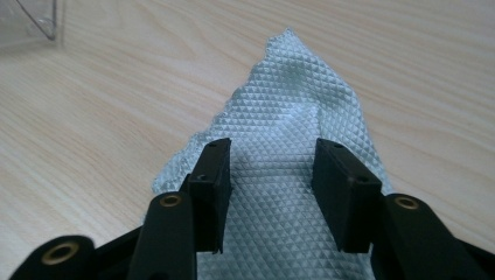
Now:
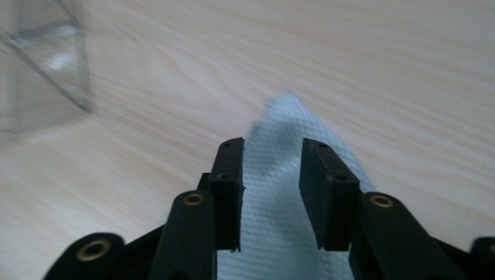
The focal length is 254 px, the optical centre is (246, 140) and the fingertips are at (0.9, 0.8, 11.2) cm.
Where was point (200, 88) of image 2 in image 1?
[176, 39]
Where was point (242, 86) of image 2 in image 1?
[222, 40]
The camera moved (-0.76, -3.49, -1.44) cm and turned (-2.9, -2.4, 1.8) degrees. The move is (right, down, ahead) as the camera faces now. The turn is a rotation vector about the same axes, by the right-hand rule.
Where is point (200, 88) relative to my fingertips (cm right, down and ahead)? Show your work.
Match in image 1: (176, 39)
Lens distortion: small
Without the rotation = (176, 39) rotated by (2.9, 2.4, -1.8) degrees = (183, 27)
Parallax in y = 27 − 88 = -61 px
Pixels from centre = 27 − 140 = -113 px
Depth = (focal length × move down − pixels from centre × move ahead) / parallax = (254 × (-3.49) − (-113) × (-1.44)) / (-61) = (-886.46 − 162.72) / (-61) = -1049.18 / (-61) = 17.2 cm
Right of the camera = (x − centre x) × depth / focal length = (200 − 246) × 17.2 / 254 = -3.1 cm
Down from the camera = (y − centre y) × depth / focal length = (88 − 140) × 17.2 / 254 = -3.5 cm
From the fingertips = (right, down, depth) − fingertips = (-3.1, -3.5, 17.2) − (0.9, 0.8, 11.2) = (-4.0, -4.3, 6.0) cm
Between the fingers? no
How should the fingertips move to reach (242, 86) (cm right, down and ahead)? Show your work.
Match in image 1: (222, 40)
Lens distortion: small
Without the rotation = (222, 40) rotated by (2.9, 2.4, -1.8) degrees = (229, 26)
Parallax in y = 26 − 86 = -60 px
Pixels from centre = 26 − 140 = -114 px
Depth = (focal length × move down − pixels from centre × move ahead) / parallax = (254 × (-3.49) − (-114) × (-1.44)) / (-60) = (-886.46 − 164.16) / (-60) = -1050.62 / (-60) = 17.5 cm
Right of the camera = (x − centre x) × depth / focal length = (242 − 246) × 17.5 / 254 = -0.3 cm
Down from the camera = (y − centre y) × depth / focal length = (86 − 140) × 17.5 / 254 = -3.7 cm
From the fingertips = (right, down, depth) − fingertips = (-0.3, -3.7, 17.5) − (0.9, 0.8, 11.2) = (-1.2, -4.5, 6.3) cm
Between the fingers? no
